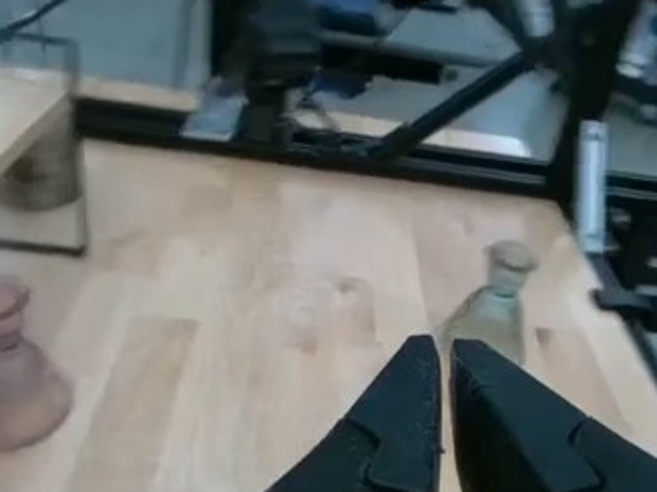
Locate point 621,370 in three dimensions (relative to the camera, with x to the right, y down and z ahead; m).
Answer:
(0.245, 0.104, 0.525)

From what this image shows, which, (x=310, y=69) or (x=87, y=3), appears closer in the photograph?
(x=310, y=69)

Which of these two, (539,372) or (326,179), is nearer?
(539,372)

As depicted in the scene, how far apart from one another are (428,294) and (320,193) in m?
0.189

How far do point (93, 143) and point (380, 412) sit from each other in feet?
2.357

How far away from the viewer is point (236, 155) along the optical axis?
0.750 m

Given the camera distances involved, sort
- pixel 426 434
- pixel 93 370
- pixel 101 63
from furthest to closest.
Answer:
pixel 101 63, pixel 93 370, pixel 426 434

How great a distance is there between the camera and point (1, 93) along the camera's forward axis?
1.501 ft

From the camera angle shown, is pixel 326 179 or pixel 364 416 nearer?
pixel 364 416

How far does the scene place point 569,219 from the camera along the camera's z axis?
0.737 meters

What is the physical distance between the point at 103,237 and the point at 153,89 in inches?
12.85

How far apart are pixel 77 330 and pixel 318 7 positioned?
683 millimetres

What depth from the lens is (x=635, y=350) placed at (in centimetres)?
55.1

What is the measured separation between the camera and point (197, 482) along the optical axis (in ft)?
1.286

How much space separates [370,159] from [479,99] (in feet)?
0.466

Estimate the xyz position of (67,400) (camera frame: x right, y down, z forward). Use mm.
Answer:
(-164, 98, 423)

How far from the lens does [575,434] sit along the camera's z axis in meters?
0.068

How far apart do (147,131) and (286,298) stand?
0.308 metres

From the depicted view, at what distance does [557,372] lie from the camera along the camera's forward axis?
51.2cm

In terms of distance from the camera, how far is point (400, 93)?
102.4 cm

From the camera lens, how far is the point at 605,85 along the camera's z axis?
695 millimetres

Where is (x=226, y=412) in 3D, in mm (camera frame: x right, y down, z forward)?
(-67, 111, 439)

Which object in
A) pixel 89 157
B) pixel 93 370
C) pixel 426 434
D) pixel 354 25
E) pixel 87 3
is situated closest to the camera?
pixel 426 434
